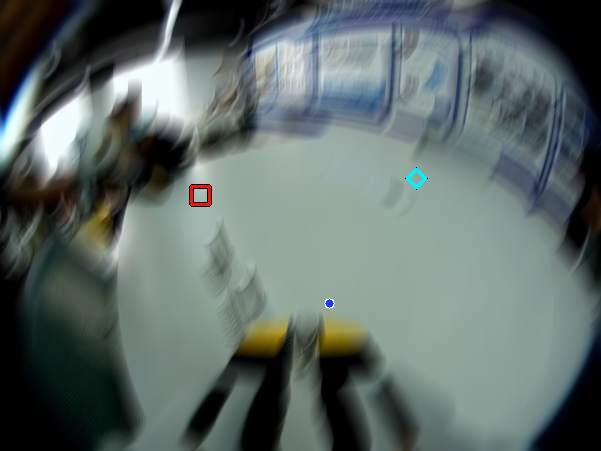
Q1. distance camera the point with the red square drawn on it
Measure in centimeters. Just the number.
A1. 43

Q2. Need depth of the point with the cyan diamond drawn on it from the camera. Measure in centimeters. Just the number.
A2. 52

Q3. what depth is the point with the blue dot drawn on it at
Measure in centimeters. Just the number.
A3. 22

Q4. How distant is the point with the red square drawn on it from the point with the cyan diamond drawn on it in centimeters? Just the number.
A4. 61

